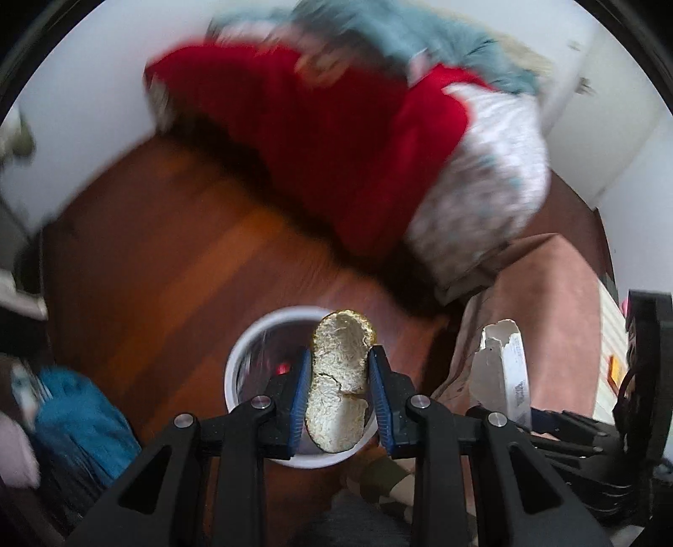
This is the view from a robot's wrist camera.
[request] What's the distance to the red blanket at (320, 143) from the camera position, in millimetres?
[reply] approximately 545 mm
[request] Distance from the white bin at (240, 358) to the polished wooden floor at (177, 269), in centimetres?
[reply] approximately 50.2 cm
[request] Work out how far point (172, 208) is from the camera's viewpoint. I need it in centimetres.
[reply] approximately 78.5 cm
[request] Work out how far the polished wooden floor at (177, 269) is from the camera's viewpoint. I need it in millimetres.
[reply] approximately 684 mm
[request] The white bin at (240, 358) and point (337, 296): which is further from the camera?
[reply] point (337, 296)
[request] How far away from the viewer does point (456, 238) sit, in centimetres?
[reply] approximately 49.7 cm
